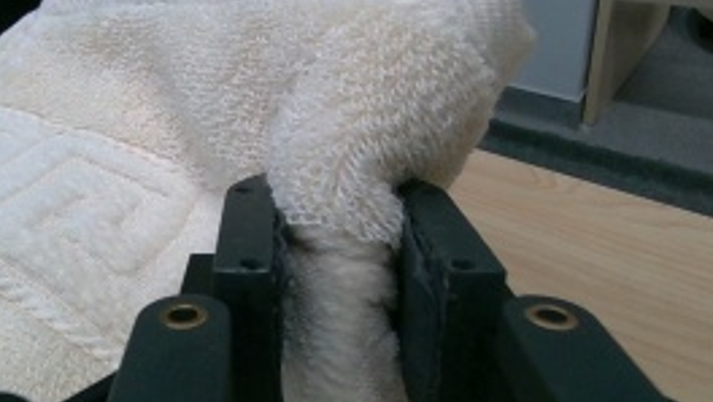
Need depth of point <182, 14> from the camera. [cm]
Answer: approximately 13.9 cm
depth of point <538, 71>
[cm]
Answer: approximately 143.7 cm
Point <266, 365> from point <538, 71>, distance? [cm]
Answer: approximately 146.4 cm
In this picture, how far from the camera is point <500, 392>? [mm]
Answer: approximately 76 mm
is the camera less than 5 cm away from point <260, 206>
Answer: no
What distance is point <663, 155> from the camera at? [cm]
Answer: approximately 134.9 cm
